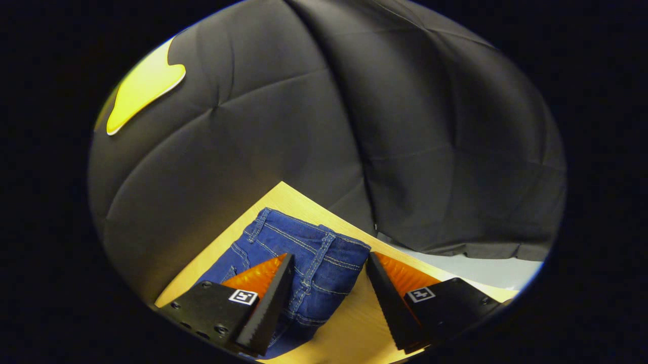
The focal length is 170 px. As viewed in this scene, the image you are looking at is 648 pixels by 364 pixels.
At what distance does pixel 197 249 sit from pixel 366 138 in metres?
0.54

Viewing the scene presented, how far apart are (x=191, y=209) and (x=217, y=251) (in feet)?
0.35

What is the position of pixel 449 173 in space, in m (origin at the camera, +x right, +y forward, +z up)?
(0.355, 0.362, 0.040)

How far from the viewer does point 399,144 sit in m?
0.40

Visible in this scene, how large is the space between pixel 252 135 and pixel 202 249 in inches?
11.48

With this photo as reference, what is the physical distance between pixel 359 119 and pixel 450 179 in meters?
0.33

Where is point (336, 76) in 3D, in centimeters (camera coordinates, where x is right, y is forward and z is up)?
(3.0, 34.1, 33.5)

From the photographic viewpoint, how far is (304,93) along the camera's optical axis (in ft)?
1.00

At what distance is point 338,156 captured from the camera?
1.459 feet

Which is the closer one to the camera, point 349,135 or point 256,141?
point 256,141

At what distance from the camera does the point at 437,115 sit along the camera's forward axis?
0.29 metres

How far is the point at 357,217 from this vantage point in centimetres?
59.3

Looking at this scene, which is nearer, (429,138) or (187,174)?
(187,174)

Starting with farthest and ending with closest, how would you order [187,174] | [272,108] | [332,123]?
[332,123]
[272,108]
[187,174]

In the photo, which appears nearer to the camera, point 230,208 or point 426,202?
point 230,208

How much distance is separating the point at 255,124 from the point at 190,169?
0.491ft

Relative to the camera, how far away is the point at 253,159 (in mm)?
283

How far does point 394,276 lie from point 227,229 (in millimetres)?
318

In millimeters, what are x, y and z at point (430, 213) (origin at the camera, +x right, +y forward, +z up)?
(363, 471, -106)

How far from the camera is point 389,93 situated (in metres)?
0.32

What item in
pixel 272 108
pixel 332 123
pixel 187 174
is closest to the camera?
pixel 187 174

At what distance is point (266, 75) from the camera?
0.23 meters

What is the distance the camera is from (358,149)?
1.616 ft
